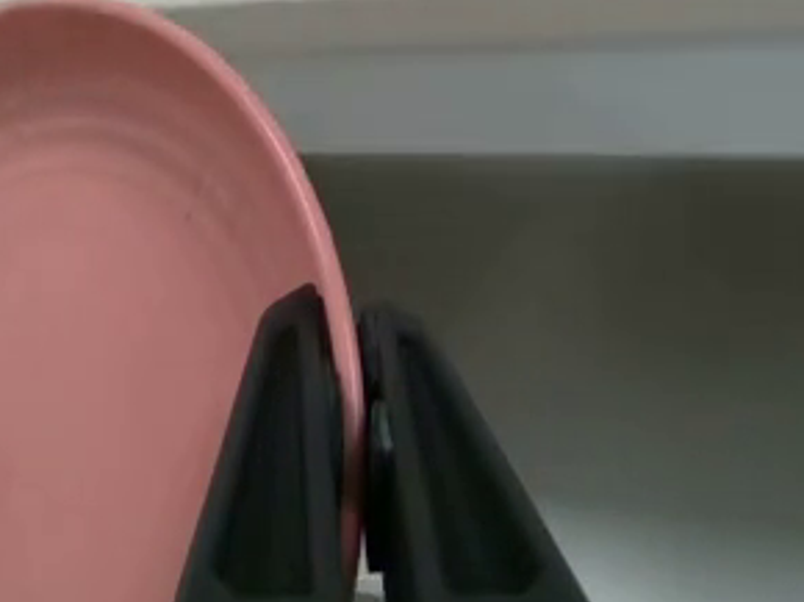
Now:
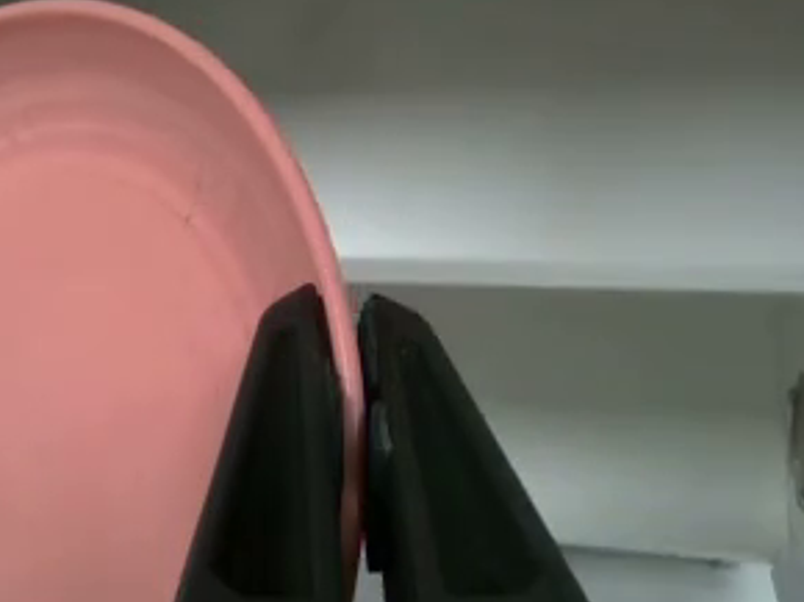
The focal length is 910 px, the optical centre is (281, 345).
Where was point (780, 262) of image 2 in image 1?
out of view
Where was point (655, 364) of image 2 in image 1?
out of view
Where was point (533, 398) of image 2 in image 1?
out of view
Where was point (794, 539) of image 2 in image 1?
out of view
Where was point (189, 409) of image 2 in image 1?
out of view
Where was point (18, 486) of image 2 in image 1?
out of view
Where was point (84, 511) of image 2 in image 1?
out of view
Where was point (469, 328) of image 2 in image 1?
out of view
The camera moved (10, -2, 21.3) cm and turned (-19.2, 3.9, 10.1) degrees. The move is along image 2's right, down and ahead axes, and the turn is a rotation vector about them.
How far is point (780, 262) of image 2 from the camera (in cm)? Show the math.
In image 1: out of view, so can't triangulate
Depth by eye ≈ 28.5 cm
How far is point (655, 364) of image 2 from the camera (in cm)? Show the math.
In image 1: out of view, so can't triangulate
Depth by eye ≈ 54.1 cm
